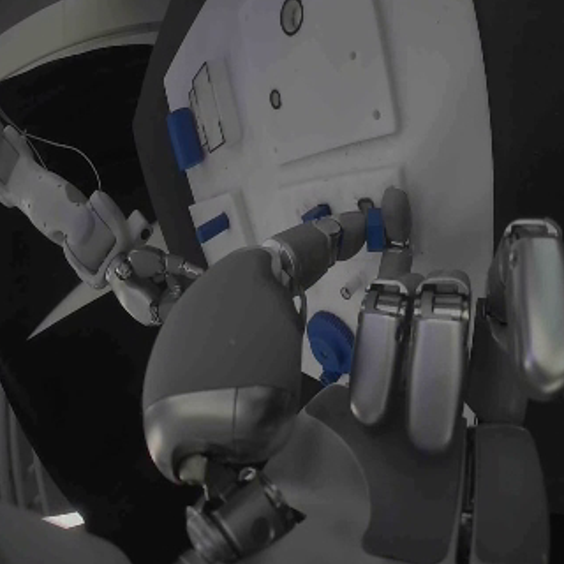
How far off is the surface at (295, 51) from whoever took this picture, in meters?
approx. 0.131 meters
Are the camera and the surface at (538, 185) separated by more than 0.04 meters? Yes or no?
yes
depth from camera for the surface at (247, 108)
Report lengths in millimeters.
approx. 199 millimeters
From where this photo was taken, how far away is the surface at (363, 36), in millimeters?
approx. 95 millimeters
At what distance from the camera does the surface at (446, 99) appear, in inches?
approx. 3.4 inches
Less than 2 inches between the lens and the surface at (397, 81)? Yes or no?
no
